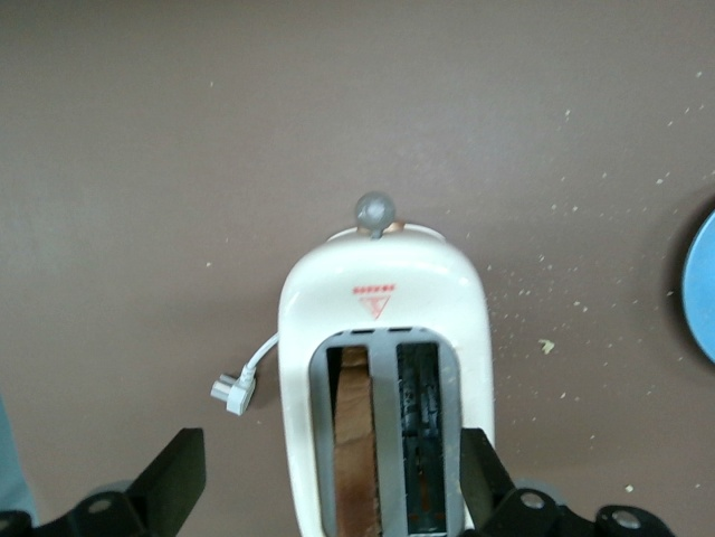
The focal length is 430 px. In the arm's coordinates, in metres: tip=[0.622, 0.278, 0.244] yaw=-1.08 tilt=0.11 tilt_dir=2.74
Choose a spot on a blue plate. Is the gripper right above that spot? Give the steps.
Blue plate: pixel (698, 274)
Going straight down, the gripper lands at: (360, 344)
Offset right in the image ≈ 0.289 m
Offset up in the image ≈ 0.021 m
Image right, in the arm's axes = (cos(yaw), sin(yaw)) = (cos(-1.08), sin(-1.08)) = (0.471, -0.882)
Image up, in the arm's axes = (-sin(yaw), cos(yaw)) = (0.882, 0.471)
Move = offset right × image right + offset up × image up = 0.289 × (0.471, -0.882) + 0.021 × (0.882, 0.471) = (0.155, -0.245) m
New position = tip + move = (0.622, 0.278) + (0.155, -0.245) = (0.777, 0.033) m
Length of the move = √(0.155² + (-0.245)²) = 0.290 m
Lined up (within 0.02 m)? 0.290 ≥ 0.02, so no
